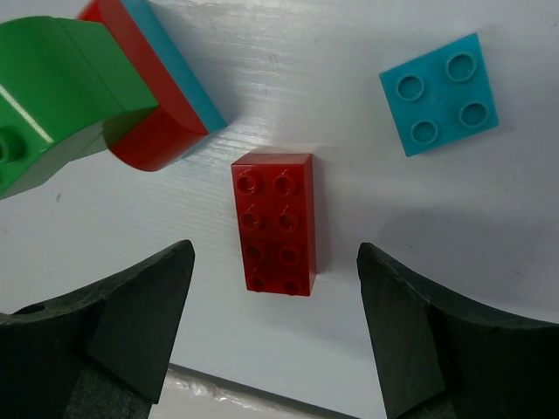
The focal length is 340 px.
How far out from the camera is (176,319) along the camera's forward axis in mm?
131

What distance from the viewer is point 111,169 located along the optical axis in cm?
18.0

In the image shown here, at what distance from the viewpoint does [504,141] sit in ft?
0.430

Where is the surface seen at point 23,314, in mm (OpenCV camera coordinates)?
(-57, 23, 73)

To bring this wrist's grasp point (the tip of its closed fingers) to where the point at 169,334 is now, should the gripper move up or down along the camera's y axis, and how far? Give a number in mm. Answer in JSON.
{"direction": "down", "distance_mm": 27}

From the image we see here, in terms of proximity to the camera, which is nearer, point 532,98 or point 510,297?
point 532,98

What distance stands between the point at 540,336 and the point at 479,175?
0.110 meters

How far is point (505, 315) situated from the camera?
0.245 ft

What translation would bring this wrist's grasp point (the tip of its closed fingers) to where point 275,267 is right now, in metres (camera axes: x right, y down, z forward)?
(0.000, 0.009, 0.009)

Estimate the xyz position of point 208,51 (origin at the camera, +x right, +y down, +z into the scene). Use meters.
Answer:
(-0.033, -0.066, 0.145)

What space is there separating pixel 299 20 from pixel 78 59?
0.080m

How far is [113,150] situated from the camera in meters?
0.131

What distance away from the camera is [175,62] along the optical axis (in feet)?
0.457

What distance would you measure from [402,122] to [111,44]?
0.332ft

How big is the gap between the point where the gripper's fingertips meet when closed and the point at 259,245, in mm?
8

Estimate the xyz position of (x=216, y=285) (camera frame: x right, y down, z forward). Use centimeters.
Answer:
(-3.9, 4.3, 19.3)

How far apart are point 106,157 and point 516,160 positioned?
0.620ft

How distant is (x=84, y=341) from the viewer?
72mm

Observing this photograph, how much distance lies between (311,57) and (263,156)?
4.5 centimetres

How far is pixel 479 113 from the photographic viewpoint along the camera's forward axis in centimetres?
11.4

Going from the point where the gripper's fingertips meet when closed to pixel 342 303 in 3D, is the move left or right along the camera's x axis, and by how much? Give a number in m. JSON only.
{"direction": "right", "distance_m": 0.035}

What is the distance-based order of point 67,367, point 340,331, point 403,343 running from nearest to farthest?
point 67,367
point 403,343
point 340,331

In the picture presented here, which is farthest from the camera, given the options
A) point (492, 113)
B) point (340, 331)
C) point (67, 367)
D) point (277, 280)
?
point (340, 331)

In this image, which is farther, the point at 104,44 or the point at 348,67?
the point at 348,67

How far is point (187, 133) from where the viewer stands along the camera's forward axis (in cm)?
13.0

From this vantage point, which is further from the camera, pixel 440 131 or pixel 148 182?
pixel 148 182

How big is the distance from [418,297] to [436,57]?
0.255ft
